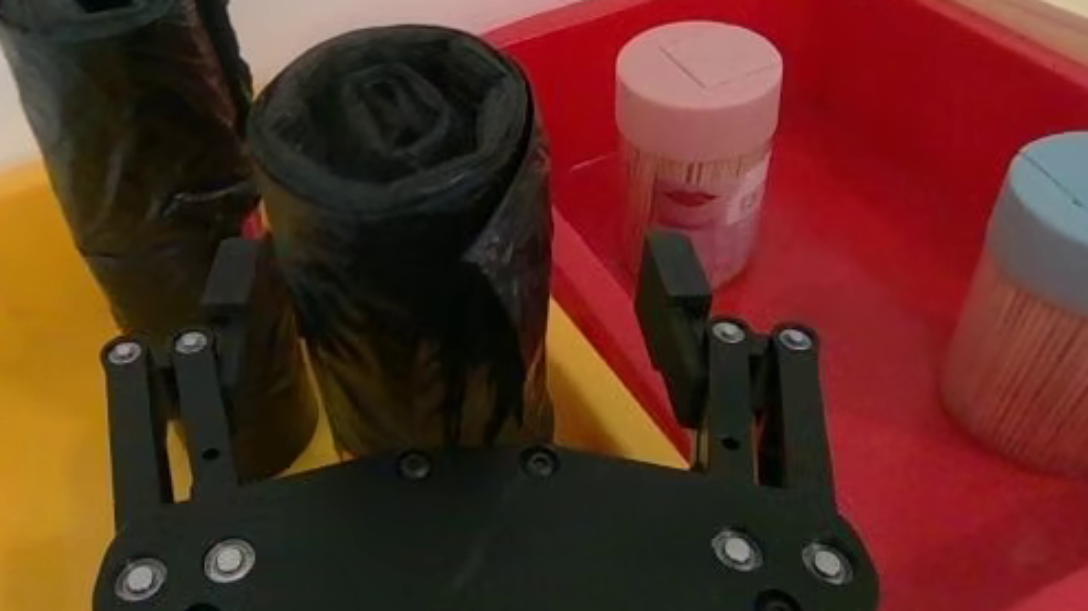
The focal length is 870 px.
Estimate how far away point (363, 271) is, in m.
0.115
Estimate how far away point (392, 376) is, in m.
0.129
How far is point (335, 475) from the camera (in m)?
0.101
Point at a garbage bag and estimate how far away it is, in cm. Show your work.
Position in the image: (398, 148)
Edge pixels: (275, 249), (551, 227)
Apparent size = sqrt((551 - 275)^2 + (249 - 227)^2) = 277 px
Physical size: about 3.9 cm
Distance = focal length * physical size / apparent size = 870 * 3.9 / 277 = 12.2 cm
